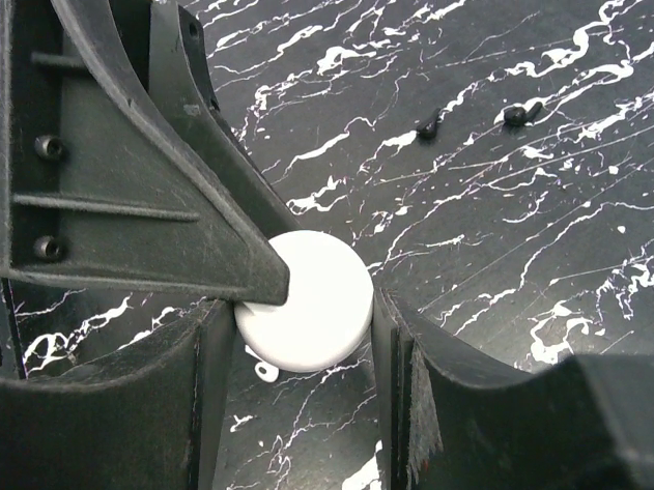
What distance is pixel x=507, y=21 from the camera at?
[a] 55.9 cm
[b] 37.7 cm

b

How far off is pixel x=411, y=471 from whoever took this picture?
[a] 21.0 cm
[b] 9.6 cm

b

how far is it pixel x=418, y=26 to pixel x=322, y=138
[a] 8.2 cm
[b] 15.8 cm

b

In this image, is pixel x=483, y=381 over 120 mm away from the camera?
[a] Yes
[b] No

b

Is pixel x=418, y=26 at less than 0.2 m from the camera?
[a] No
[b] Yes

a

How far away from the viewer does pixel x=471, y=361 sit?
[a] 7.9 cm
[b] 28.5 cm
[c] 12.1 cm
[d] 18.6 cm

a

